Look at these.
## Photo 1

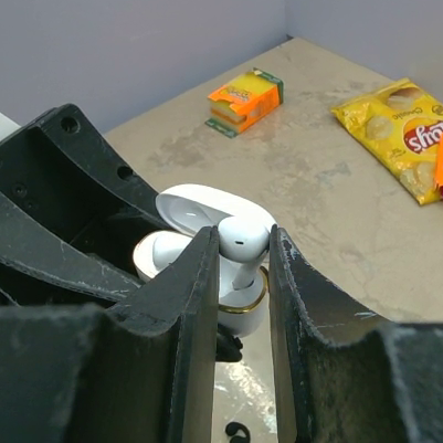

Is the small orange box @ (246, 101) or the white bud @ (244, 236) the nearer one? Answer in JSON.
{"answer": "white bud"}
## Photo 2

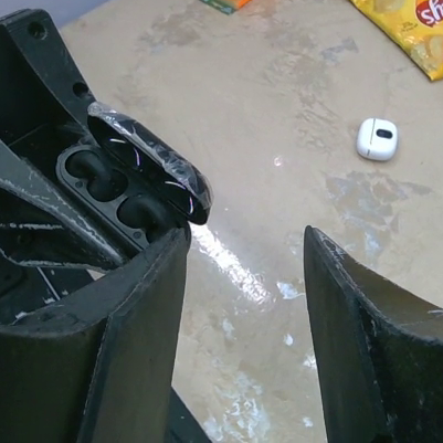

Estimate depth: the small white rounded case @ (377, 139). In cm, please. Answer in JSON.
{"answer_cm": 49.7}
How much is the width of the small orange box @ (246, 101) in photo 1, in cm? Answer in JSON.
{"answer_cm": 8.7}
